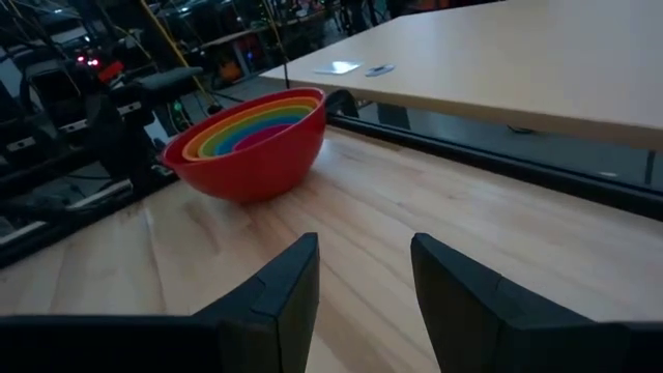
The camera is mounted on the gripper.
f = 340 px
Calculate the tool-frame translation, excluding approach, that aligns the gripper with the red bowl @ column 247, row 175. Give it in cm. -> Move 12.1 cm left and 8.2 cm down.
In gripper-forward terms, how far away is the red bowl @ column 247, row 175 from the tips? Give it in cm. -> Approx. 31.4 cm.
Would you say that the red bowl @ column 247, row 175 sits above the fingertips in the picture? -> Yes.
